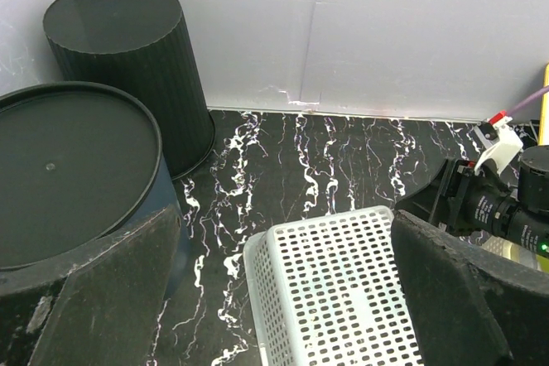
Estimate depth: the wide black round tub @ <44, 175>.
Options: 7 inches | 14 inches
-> 14 inches
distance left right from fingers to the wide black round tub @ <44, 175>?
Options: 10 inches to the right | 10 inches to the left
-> 10 inches to the left
